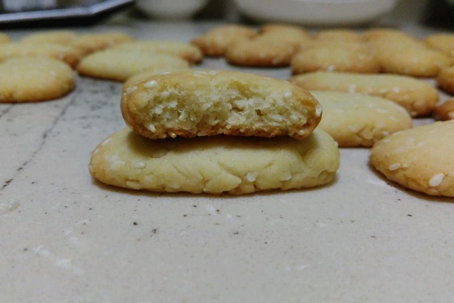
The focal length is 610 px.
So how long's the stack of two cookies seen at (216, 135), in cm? around 6.0 centimetres
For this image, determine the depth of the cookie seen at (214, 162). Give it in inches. around 6.2 inches
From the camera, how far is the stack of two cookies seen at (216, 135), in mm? around 165 millimetres
